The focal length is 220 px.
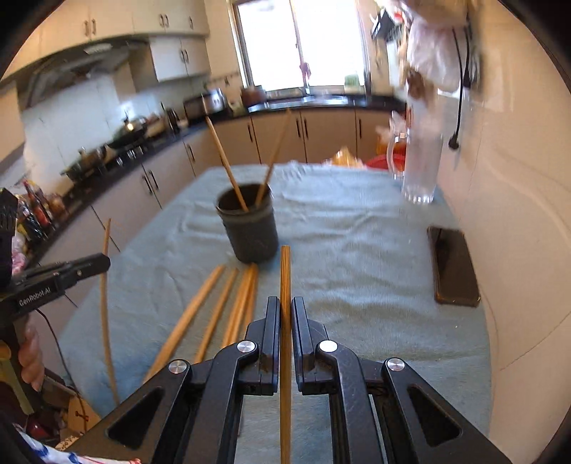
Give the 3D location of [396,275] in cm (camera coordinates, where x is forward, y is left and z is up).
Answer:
(28.1, -16.4, -4.1)

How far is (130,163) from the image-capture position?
945 millimetres

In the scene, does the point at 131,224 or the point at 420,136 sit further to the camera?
the point at 131,224

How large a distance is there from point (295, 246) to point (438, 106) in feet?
2.61

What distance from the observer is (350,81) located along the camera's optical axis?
4.624 feet

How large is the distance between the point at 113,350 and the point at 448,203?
2.311 feet

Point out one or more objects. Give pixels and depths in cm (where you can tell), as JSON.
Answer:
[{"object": "loose chopsticks", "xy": [239, 304], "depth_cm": 28.0}, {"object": "glass pitcher", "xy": [419, 168]}, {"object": "phone", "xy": [453, 266], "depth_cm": 25.9}]

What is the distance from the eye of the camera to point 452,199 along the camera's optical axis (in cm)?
53.3

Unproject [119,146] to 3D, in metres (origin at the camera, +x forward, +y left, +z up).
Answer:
(1.044, 1.076, 0.667)

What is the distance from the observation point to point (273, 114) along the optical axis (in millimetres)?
1323

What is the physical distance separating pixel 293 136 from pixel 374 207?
1.22 m

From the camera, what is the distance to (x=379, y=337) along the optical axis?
0.22 meters

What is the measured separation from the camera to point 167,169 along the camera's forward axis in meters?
1.18

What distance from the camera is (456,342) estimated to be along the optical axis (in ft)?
0.61

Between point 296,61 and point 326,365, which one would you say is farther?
point 296,61

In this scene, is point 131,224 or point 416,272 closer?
point 416,272

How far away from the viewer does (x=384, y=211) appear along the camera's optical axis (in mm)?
390

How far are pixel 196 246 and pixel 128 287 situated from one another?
0.16 meters
